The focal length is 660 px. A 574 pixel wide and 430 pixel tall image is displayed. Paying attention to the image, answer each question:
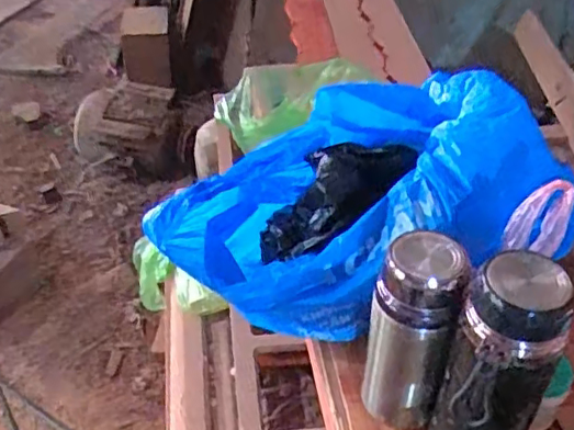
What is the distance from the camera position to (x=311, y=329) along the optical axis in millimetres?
857

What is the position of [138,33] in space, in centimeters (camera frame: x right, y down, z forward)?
(-62.4, -76.5, 275.8)

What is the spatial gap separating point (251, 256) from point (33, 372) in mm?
987

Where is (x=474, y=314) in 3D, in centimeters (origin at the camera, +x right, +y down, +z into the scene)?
(18.0, 9.6, 63.6)

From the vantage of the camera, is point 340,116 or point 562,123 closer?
point 340,116

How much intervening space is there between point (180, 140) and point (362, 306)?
146.3 centimetres

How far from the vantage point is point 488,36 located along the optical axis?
242.2 cm

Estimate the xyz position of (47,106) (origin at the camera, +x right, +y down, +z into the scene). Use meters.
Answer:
(-0.925, -0.418, 2.512)

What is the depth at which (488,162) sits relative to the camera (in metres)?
0.823

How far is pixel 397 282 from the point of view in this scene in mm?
676

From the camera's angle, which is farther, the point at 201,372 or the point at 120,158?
the point at 120,158

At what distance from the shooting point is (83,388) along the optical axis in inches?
65.90

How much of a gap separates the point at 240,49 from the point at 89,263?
1240 millimetres

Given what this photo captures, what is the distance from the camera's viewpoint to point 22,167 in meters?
2.384

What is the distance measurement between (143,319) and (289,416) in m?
0.855

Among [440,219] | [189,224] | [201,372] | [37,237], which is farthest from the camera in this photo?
[37,237]

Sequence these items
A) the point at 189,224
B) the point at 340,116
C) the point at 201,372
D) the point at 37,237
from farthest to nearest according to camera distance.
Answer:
the point at 37,237 → the point at 201,372 → the point at 340,116 → the point at 189,224

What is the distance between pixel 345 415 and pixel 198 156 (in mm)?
1344

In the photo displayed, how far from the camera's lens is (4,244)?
1.767 metres

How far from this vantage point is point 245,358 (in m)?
1.076

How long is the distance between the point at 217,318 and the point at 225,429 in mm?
225

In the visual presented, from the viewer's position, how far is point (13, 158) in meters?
2.404

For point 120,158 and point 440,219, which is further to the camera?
point 120,158
